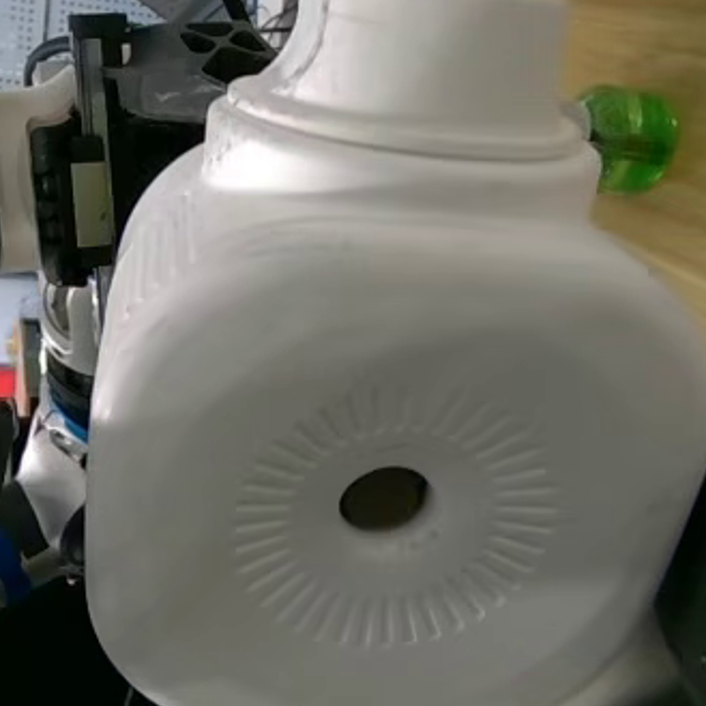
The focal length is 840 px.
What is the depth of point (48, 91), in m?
0.199
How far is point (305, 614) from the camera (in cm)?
8.7
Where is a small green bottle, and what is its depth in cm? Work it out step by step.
Position in the image: (634, 127)
Opposite edges: (624, 89), (646, 189)
Size in pixels = √((646 - 624)² + (189 - 89)²) = 102 px
True size ≈ 4.4 cm
Distance from the camera = focal length × true size / size in pixels = 840 × 4.4 / 102 = 36.2 cm
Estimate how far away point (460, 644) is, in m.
0.088
